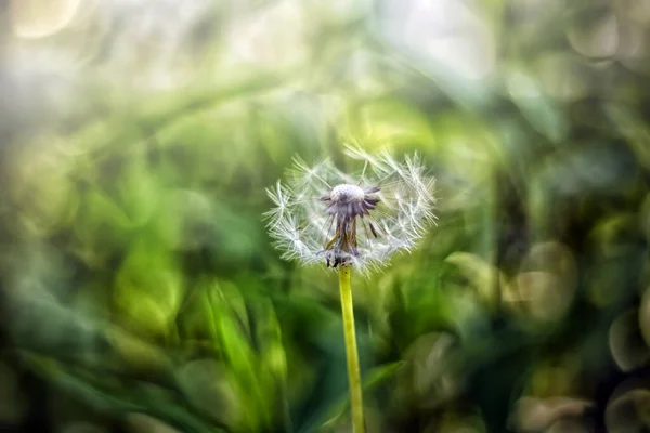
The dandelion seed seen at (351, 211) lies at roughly 207mm from the camera.
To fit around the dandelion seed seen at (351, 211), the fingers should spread 43mm.
